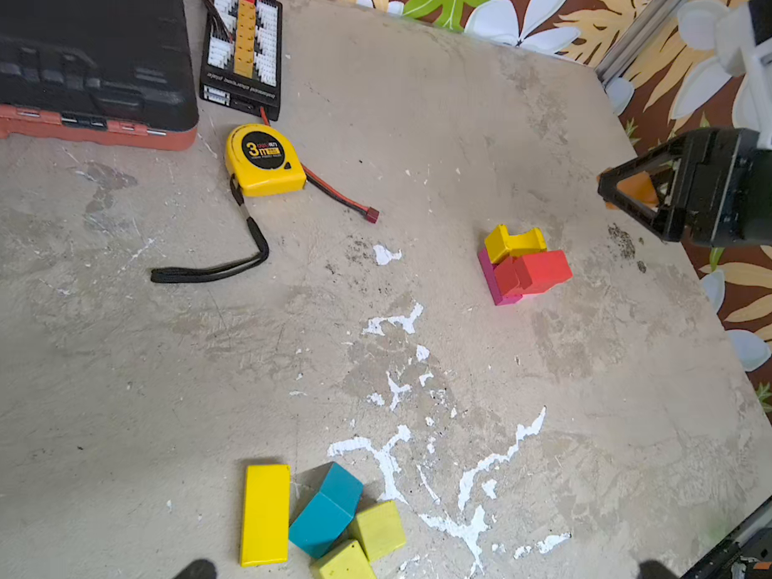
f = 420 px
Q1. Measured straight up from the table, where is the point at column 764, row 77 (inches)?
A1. It's 10.2 in up.

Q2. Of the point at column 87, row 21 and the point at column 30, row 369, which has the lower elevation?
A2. The point at column 30, row 369 is lower.

